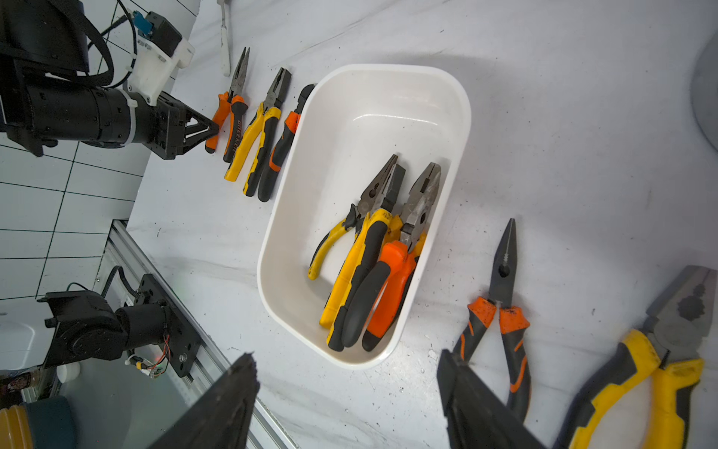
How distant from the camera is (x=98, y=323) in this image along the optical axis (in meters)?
0.334

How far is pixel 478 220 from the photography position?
0.763ft

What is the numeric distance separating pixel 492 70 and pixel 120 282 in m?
0.737

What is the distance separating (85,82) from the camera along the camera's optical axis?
262mm

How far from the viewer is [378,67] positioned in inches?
8.95

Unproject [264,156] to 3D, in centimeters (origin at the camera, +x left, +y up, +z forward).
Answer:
(12.0, 9.1, 36.0)

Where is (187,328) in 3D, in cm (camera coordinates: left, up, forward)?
(25.9, -15.6, 40.6)

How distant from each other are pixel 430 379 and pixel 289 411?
185 mm

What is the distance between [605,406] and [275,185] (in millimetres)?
378

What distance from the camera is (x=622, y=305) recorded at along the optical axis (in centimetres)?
18.3

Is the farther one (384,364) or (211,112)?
(211,112)

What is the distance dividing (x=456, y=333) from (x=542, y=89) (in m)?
0.216

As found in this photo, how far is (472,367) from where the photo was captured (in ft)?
0.729

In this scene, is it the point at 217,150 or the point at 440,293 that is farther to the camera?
the point at 217,150

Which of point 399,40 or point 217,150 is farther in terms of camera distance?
point 217,150

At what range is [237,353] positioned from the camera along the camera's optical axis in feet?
1.186

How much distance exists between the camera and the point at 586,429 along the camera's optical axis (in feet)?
0.571
